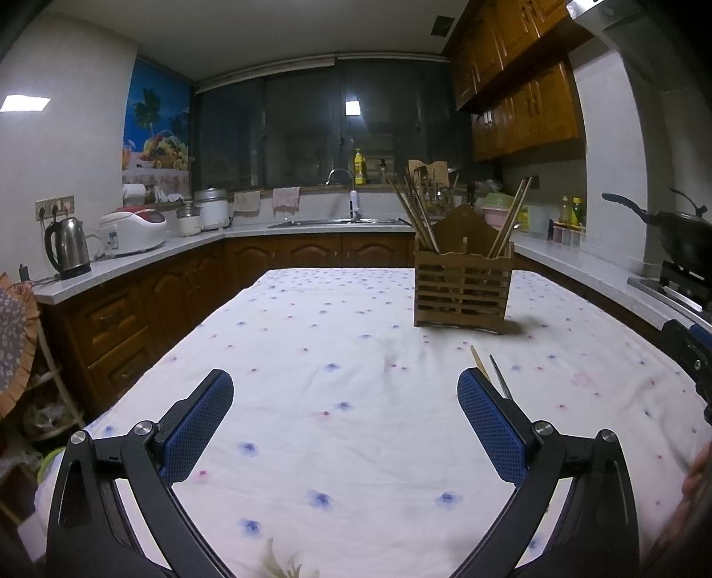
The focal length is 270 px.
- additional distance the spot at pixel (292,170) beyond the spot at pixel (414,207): 166.0 centimeters.
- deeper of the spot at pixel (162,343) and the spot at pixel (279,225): The spot at pixel (279,225).
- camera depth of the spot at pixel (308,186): 188.7 centimeters.
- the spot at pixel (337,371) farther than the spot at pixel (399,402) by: 5.5 centimeters.
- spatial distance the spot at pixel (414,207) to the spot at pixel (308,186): 170.7 centimeters.
